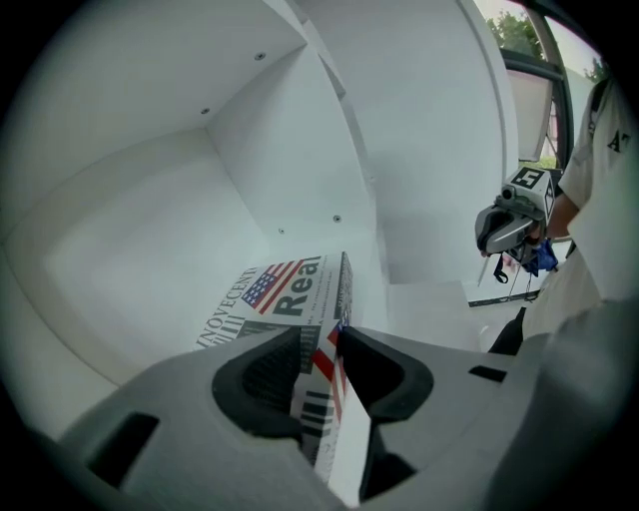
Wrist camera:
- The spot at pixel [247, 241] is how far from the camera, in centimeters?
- Around 28.6 cm.
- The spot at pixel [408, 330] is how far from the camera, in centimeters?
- Around 67.8 cm.
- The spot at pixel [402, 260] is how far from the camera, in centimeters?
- Around 80.7 cm.
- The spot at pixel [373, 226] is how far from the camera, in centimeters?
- Around 25.2 cm.
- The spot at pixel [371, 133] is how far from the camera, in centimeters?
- Around 53.4 cm.
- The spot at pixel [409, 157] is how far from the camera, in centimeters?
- Around 53.7 cm.
